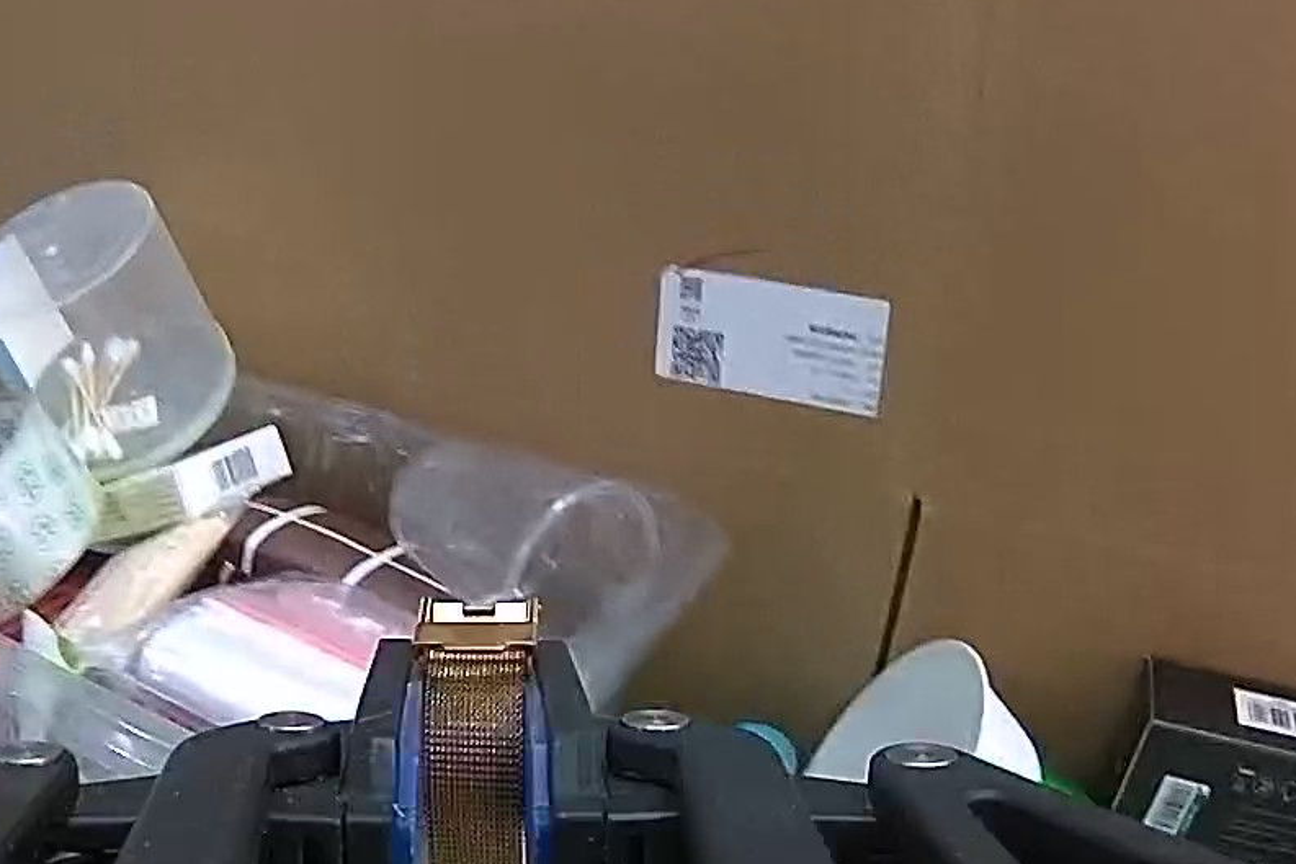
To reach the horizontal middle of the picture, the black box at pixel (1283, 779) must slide left.
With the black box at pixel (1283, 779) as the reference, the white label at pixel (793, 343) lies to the left in the picture.
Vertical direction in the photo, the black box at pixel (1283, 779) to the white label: up.
